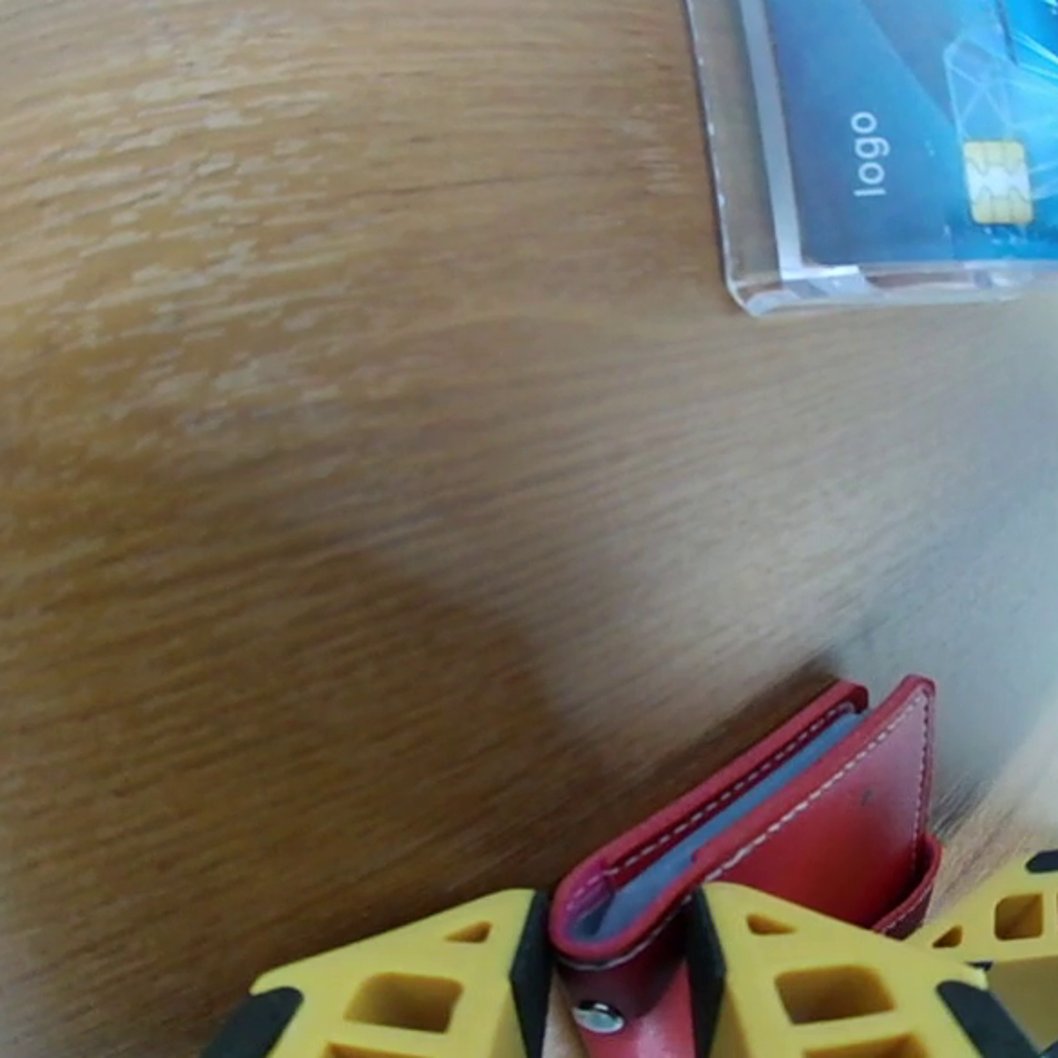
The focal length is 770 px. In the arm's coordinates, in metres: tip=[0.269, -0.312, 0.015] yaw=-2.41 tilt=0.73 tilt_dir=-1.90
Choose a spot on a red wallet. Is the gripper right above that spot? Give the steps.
Red wallet: pixel (807, 825)
Spot straight below the gripper: (647, 902)
Offset right in the picture ≈ 0.025 m
Offset up in the picture ≈ 0.004 m
Picture right, in the arm's axes = (cos(yaw), sin(yaw)) = (cos(-2.41), sin(-2.41)) = (-0.744, -0.668)
Picture up, in the arm's axes = (-sin(yaw), cos(yaw)) = (0.668, -0.744)
Move = offset right · picture right + offset up · picture up = 0.025 · (-0.744, -0.668) + 0.004 · (0.668, -0.744) = (-0.016, -0.020) m
New position = tip + move = (0.269, -0.312) + (-0.016, -0.020) = (0.253, -0.332) m
Length of the move = √((-0.016)² + (-0.020)²) = 0.026 m
Lined up (within 0.02 m)? 0.026 ≥ 0.02, so no
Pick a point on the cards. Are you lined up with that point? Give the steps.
Cards: pixel (952, 120)
Spot straight below the gripper: (647, 902)
Offset right in the picture ≈ 0.029 m
Offset up in the picture ≈ 0.099 m
Picture right, in the arm's axes = (cos(yaw), sin(yaw)) = (cos(-2.41), sin(-2.41)) = (-0.744, -0.668)
Picture up, in the arm's axes = (-sin(yaw), cos(yaw)) = (0.668, -0.744)
Move = offset right · picture right + offset up · picture up = 0.029 · (-0.744, -0.668) + 0.099 · (0.668, -0.744) = (0.045, -0.093) m
New position = tip + move = (0.269, -0.312) + (0.045, -0.093) = (0.314, -0.405) m
Length of the move = √(0.045² + (-0.093)²) = 0.103 m
Lined up (within 0.02 m)? 0.103 ≥ 0.02, so no
